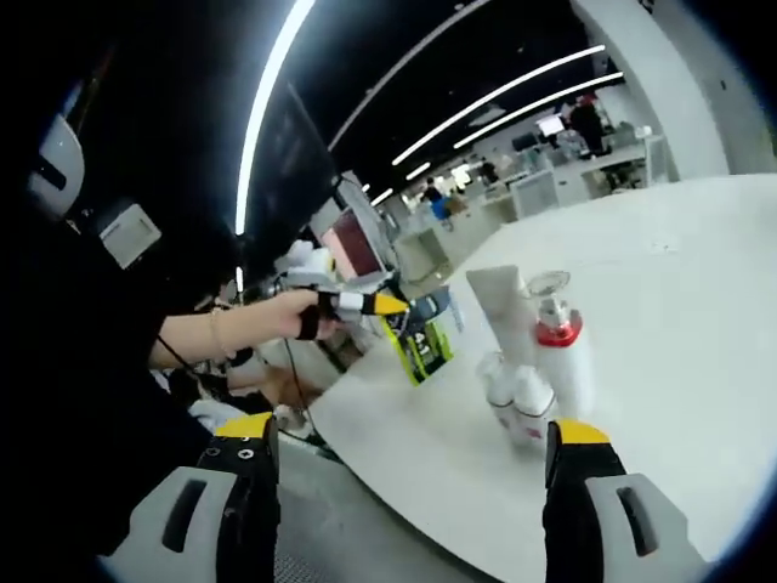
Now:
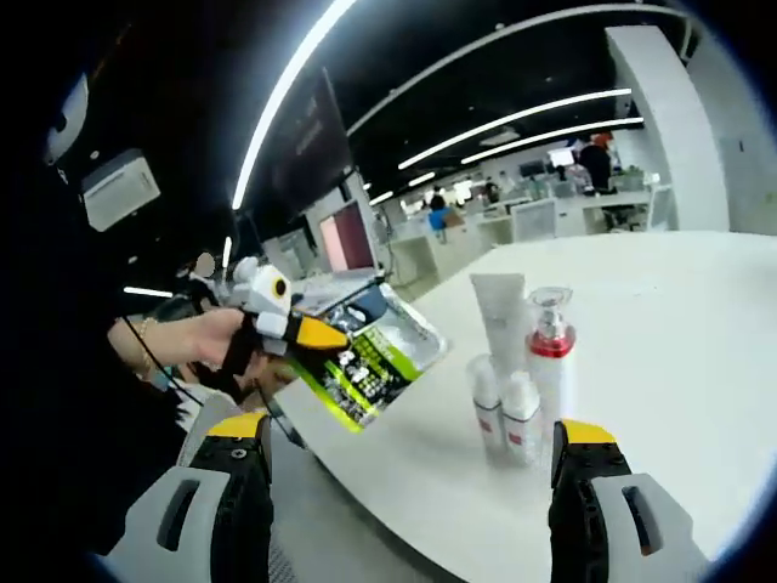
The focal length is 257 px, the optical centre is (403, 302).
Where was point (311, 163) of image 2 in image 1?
[300, 180]
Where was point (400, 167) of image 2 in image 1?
[393, 163]
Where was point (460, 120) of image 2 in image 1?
[443, 107]
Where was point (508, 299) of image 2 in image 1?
[504, 293]
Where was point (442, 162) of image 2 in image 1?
[435, 150]
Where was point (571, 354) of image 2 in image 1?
[579, 339]
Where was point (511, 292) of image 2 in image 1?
[506, 285]
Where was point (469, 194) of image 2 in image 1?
[468, 178]
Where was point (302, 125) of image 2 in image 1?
[283, 146]
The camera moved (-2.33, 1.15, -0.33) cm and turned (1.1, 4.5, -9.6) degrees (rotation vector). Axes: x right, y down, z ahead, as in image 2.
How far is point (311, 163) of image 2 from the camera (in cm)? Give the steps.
In image 1: (300, 180)
Lens distortion: too large to triangulate
Depth by eye ≈ 67.9 cm
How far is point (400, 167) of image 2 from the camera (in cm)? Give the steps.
In image 1: (393, 163)
Lens distortion: too large to triangulate
Depth by eye ≈ 484.7 cm
